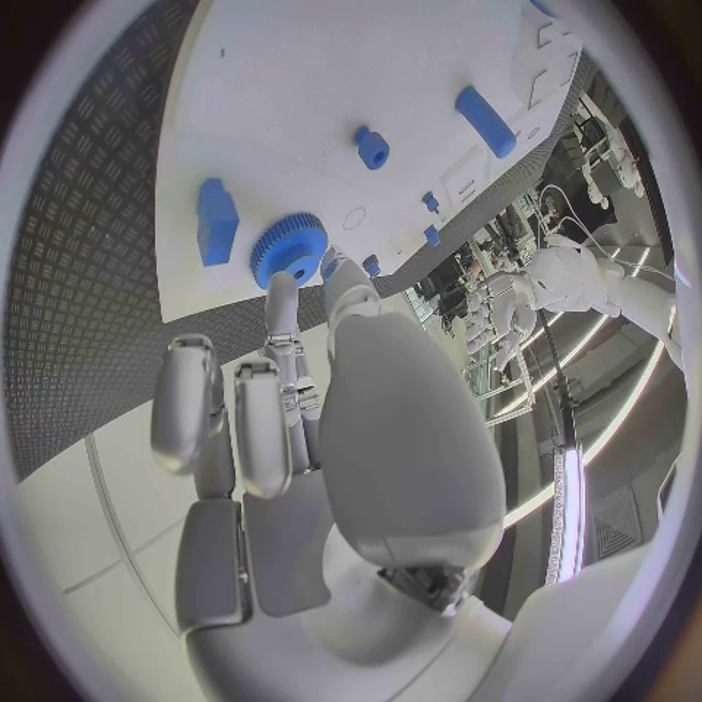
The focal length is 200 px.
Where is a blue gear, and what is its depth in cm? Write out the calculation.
Pixel: (296, 244)
Edge pixels: (258, 284), (321, 221)
Apparent size = √((321 − 258)² + (284 − 221)²) = 89 px
Physical size ≈ 5.6 cm
Depth = focal length × physical size ÷ apparent size = 200 × 5.6 ÷ 89 = 12.6 cm
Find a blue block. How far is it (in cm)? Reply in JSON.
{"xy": [218, 218], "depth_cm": 5.9}
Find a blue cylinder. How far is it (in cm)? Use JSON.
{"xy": [373, 149], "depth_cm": 7.1}
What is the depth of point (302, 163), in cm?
8.4
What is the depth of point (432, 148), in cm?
11.8
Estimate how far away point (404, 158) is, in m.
0.118
